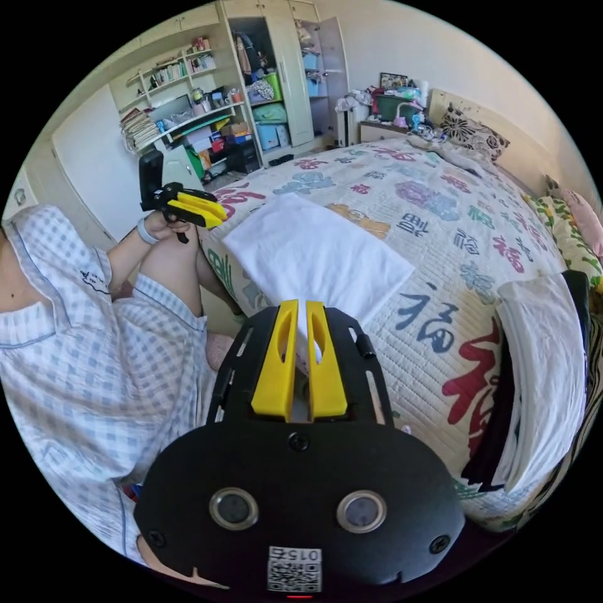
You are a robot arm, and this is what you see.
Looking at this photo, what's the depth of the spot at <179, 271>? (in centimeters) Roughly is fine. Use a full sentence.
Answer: Measured from the camera, the spot at <179, 271> is 44 cm away.
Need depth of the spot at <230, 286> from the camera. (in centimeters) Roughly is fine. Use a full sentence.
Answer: The camera is separated from the spot at <230, 286> by 44 cm.
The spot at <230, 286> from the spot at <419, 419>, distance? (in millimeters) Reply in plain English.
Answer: Straight-line distance, the spot at <230, 286> to the spot at <419, 419>: 481 mm.
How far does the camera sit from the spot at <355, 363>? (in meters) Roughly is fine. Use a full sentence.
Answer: Along the camera's viewing axis, the spot at <355, 363> is 0.07 m out.
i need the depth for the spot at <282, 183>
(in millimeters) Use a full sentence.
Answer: In this image, the depth of the spot at <282, 183> is roughly 478 mm.
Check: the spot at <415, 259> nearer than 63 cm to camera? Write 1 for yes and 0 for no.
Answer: 1
